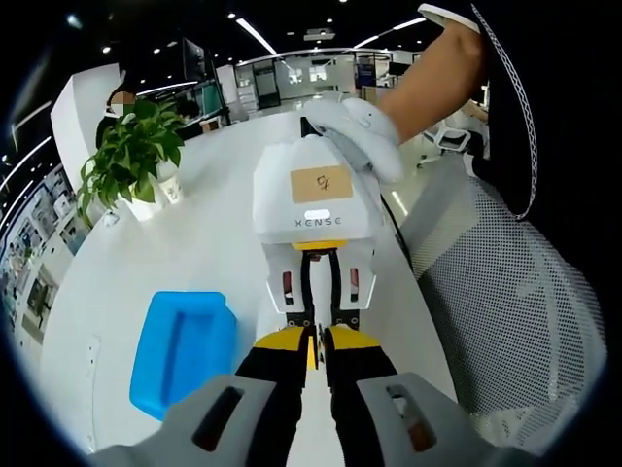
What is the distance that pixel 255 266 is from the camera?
30.2cm

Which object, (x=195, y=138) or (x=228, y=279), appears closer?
(x=228, y=279)

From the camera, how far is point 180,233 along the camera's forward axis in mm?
389

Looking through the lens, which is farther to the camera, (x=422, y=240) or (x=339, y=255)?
(x=422, y=240)

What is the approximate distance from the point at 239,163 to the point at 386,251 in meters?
0.56

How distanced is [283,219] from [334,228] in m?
0.03

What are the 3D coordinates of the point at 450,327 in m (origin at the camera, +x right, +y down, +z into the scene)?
(0.178, 0.122, 0.205)

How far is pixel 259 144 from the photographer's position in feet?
2.54

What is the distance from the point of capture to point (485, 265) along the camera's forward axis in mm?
177

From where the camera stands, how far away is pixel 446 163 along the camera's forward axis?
219 millimetres

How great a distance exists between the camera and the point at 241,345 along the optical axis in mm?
210

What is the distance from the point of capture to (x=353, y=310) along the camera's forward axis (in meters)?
0.15

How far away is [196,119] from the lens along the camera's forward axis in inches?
49.19

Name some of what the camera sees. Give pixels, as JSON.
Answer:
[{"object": "mesh chair", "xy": [505, 322]}]

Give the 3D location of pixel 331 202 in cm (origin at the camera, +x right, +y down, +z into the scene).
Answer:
(0.8, -1.5, 9.7)

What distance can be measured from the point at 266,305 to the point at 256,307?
1.5 cm

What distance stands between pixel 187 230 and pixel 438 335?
509 millimetres

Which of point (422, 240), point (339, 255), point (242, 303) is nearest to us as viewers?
point (339, 255)
